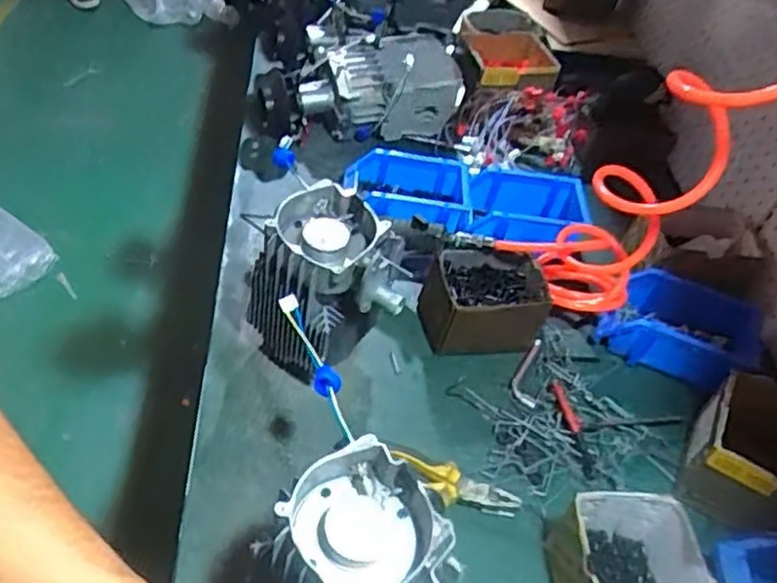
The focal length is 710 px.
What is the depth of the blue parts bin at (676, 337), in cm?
93.3
